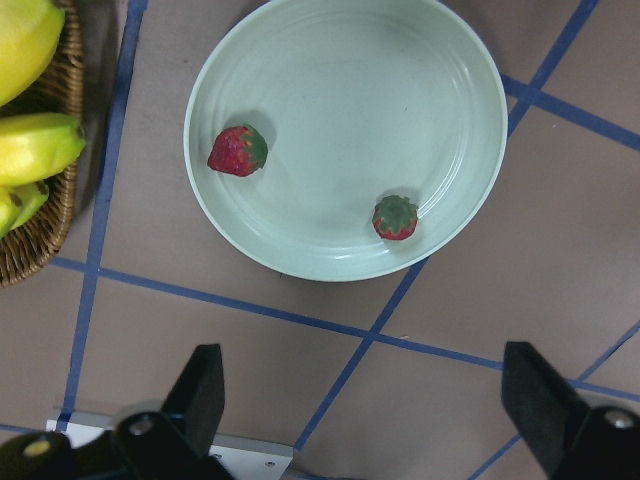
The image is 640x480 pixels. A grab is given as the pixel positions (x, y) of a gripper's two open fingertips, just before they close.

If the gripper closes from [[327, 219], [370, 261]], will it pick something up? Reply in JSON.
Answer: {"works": false, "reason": "misses"}

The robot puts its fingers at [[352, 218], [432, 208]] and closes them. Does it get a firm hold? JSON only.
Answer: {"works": true}

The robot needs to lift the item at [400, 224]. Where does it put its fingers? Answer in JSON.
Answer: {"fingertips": [[356, 224], [429, 197]]}

